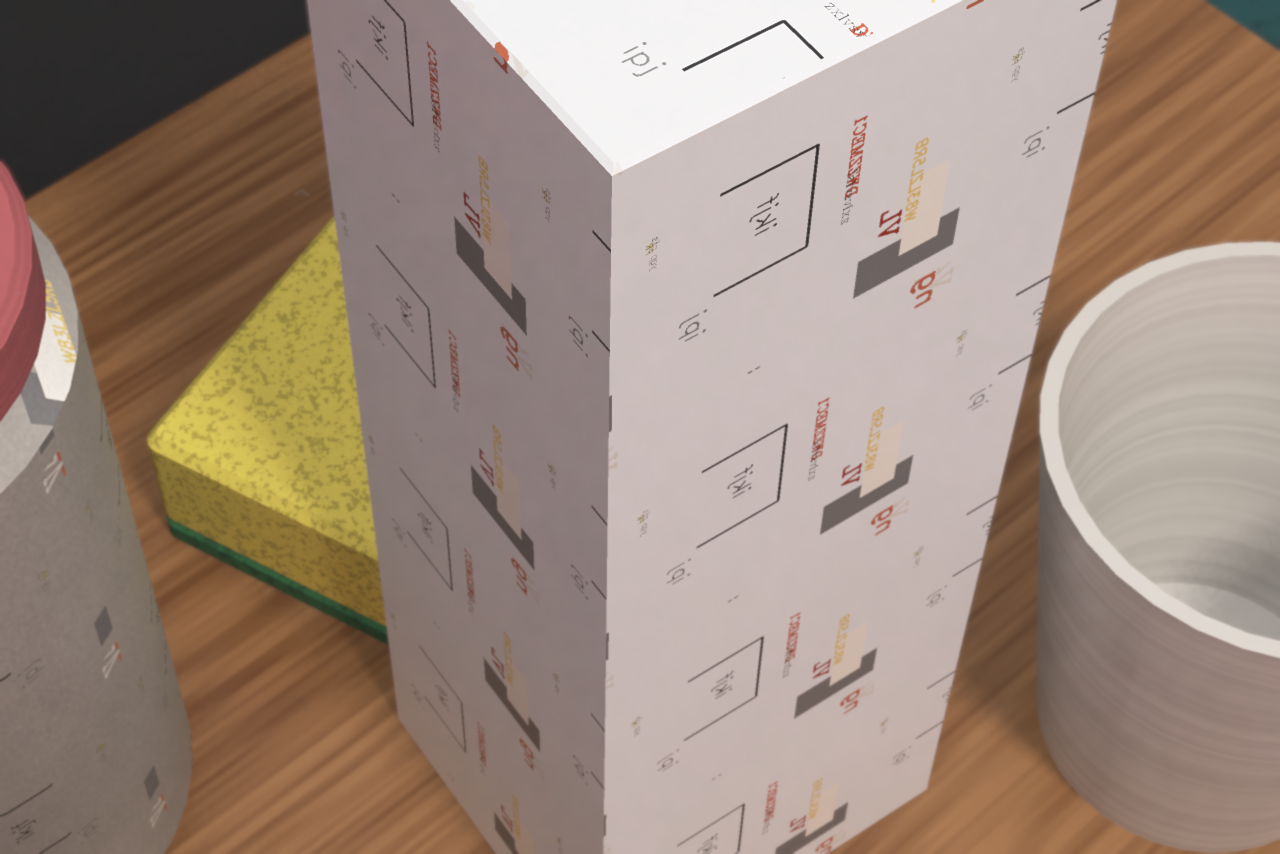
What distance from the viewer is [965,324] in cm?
32.2

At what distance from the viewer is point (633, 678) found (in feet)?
1.105

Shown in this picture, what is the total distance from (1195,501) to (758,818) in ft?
0.368

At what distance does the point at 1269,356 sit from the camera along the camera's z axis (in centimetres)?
42.8

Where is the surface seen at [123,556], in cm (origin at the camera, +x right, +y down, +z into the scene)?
(-8.2, 2.0, 37.6)

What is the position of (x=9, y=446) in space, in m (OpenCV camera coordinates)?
(-0.087, 0.003, 0.328)

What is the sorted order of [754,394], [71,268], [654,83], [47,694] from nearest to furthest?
[654,83] → [754,394] → [47,694] → [71,268]

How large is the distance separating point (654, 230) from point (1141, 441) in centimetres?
20.1

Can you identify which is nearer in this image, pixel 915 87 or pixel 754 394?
pixel 915 87

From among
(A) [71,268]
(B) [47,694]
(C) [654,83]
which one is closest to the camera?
(C) [654,83]

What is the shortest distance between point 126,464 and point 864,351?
224mm

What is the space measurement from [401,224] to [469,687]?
10.8 centimetres

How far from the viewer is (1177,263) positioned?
410mm

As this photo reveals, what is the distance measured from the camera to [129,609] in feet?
1.255

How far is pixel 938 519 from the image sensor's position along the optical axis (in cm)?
36.2

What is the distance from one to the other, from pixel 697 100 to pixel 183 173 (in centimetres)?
30.3

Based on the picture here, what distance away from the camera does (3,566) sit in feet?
1.103

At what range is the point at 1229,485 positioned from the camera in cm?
45.1

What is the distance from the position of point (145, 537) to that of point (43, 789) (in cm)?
10.5

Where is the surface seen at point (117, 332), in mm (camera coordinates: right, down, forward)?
(-112, -20, 509)

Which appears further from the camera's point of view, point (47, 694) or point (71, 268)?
point (71, 268)

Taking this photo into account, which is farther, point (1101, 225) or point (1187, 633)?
point (1101, 225)

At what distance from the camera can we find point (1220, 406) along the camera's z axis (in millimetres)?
437
